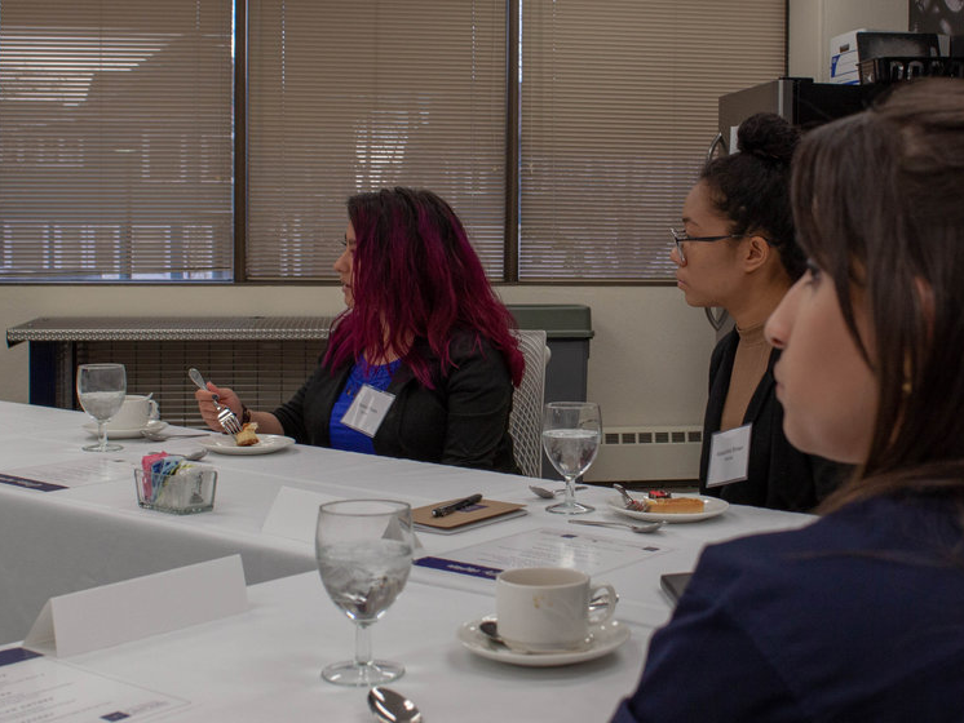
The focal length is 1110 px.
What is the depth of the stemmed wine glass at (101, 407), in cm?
210.7
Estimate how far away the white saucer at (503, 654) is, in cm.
95.3
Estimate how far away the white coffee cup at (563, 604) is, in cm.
93.9
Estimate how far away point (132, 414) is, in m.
2.34
